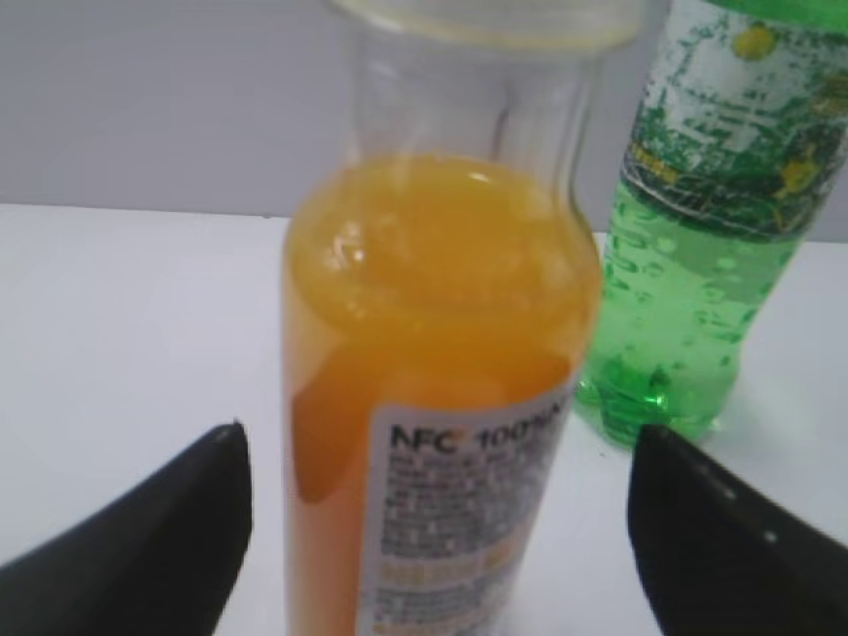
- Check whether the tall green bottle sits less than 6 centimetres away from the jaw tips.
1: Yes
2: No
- 2
